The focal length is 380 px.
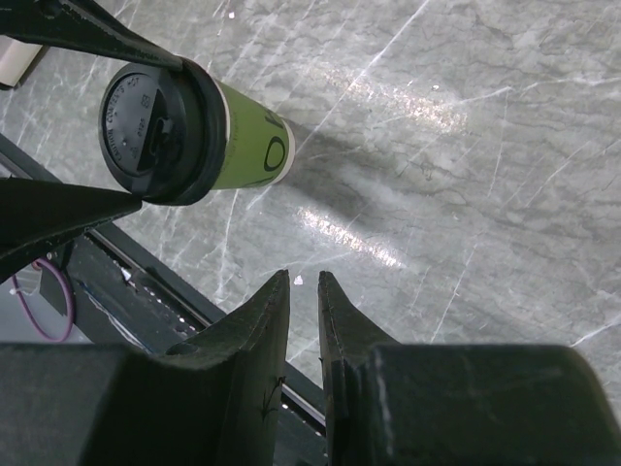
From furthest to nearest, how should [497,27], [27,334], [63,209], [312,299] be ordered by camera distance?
[27,334], [312,299], [497,27], [63,209]

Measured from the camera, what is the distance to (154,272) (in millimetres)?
433

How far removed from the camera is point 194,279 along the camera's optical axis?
0.387 meters

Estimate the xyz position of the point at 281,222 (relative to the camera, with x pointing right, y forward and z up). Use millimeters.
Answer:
(-31, 329, 7)

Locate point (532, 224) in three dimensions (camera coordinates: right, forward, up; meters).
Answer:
(0.134, 0.237, 0.004)

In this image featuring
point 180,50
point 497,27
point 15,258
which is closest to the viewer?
point 15,258

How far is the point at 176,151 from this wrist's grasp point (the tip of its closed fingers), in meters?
0.107

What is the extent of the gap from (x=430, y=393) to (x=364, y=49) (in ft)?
0.961

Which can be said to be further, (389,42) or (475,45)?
(389,42)

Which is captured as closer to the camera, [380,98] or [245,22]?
[380,98]

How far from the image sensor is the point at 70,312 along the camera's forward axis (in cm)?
48.5

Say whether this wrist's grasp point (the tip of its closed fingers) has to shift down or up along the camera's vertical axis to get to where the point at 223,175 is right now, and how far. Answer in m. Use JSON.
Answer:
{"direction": "up", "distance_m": 0.053}

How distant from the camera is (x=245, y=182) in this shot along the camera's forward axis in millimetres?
273

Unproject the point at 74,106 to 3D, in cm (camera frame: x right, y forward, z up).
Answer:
(-30.5, 47.2, 15.6)

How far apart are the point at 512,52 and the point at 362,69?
101mm

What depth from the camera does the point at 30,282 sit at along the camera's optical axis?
0.547m

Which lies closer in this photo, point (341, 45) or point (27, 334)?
point (341, 45)

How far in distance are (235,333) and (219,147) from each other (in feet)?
0.500

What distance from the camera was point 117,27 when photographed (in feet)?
0.604

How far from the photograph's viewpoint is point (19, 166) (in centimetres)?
55.2

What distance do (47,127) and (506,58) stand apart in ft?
1.816

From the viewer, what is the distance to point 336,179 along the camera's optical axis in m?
0.301

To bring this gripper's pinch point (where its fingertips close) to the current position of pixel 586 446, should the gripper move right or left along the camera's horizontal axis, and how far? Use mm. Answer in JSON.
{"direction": "right", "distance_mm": 26}

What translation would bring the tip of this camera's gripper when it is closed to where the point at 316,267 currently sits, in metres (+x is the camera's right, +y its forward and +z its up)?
(0.004, 0.166, -0.012)

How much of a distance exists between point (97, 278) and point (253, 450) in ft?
1.535

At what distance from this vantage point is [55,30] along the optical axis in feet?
0.458

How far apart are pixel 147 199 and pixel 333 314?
6.62 inches
